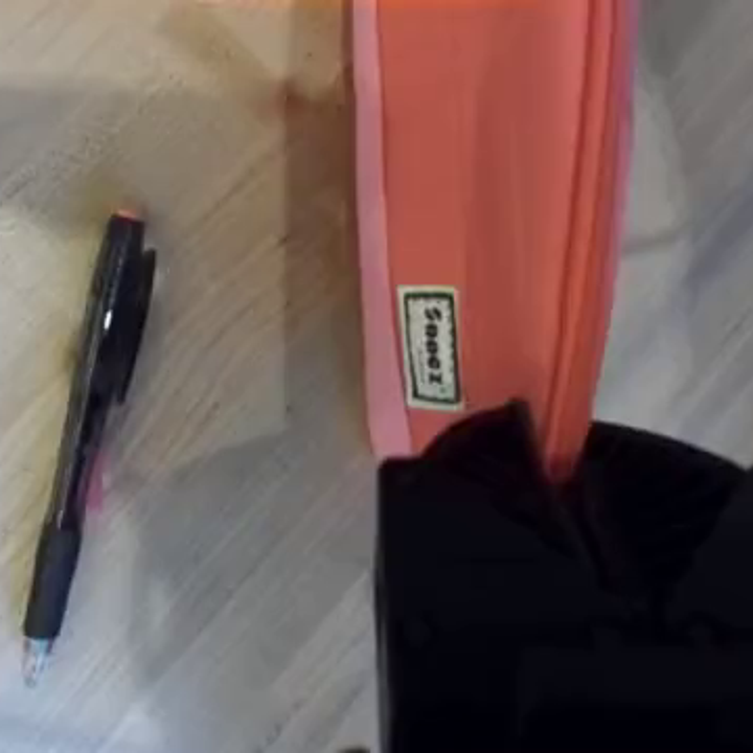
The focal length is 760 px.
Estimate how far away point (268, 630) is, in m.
0.263
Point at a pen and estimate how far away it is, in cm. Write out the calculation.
Location: (86, 444)
Opposite edges: (40, 670), (137, 218)
Size in the image = √((137 − 40)² + (670 − 218)²) = 462 px
True size ≈ 14.2 cm
Distance = focal length × true size ÷ size in the image = 760 × 14.2 ÷ 462 = 23.4 cm
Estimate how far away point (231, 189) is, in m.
0.238
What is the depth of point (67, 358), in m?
0.228
